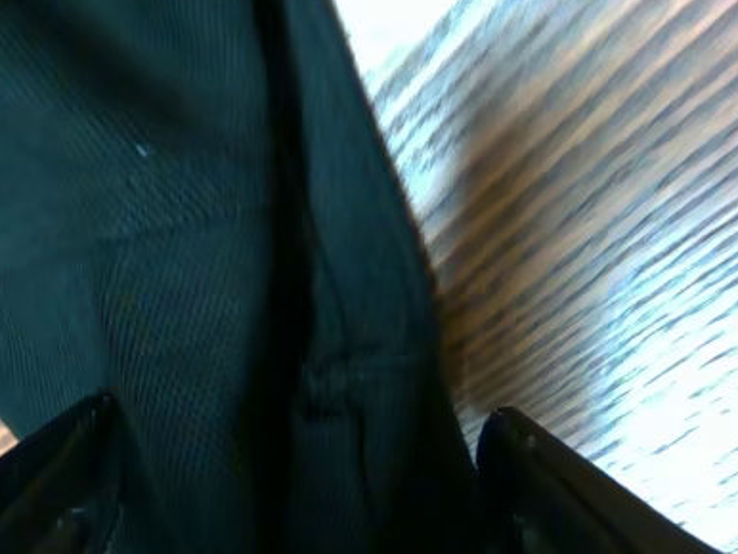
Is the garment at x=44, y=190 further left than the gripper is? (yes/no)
yes
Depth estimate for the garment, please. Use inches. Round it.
4
